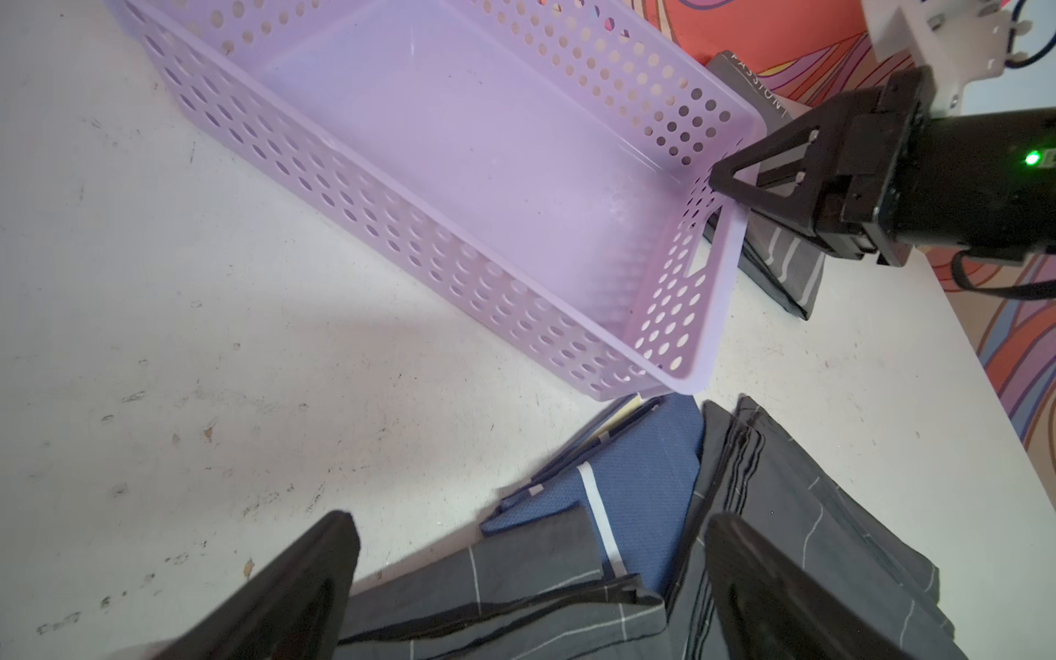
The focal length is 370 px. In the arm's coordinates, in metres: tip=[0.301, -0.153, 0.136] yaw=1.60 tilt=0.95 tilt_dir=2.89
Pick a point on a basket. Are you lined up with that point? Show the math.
Basket: pixel (507, 138)
Spot straight below the gripper: (446, 519)
Error right in the picture ≈ 0.025 m
Error up in the picture ≈ 0.270 m
Picture right, in the arm's axes = (cos(yaw), sin(yaw)) = (cos(1.60), sin(1.60)) = (-0.029, 1.000)
Picture up, in the arm's axes = (-sin(yaw), cos(yaw)) = (-1.000, -0.029)
Move = error right · picture right + error up · picture up = 0.025 · (-0.029, 1.000) + 0.270 · (-1.000, -0.029) = (-0.271, 0.017) m
New position = tip + move = (0.301, -0.153) + (-0.271, 0.017) = (0.030, -0.136) m
Length of the move = √((-0.271)² + 0.017²) = 0.272 m
Lined up (within 0.02 m)? 0.272 ≥ 0.02, so no
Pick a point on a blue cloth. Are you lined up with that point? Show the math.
Blue cloth: pixel (647, 463)
Spot straight below the gripper: (446, 519)
Error right in the picture ≈ 0.131 m
Error up in the picture ≈ 0.030 m
Picture right, in the arm's axes = (cos(yaw), sin(yaw)) = (cos(1.60), sin(1.60)) = (-0.029, 1.000)
Picture up, in the arm's axes = (-sin(yaw), cos(yaw)) = (-1.000, -0.029)
Move = error right · picture right + error up · picture up = 0.131 · (-0.029, 1.000) + 0.030 · (-1.000, -0.029) = (-0.034, 0.130) m
New position = tip + move = (0.301, -0.153) + (-0.034, 0.130) = (0.267, -0.023) m
Length of the move = √((-0.034)² + 0.130²) = 0.134 m
Lined up (within 0.02 m)? 0.134 ≥ 0.02, so no
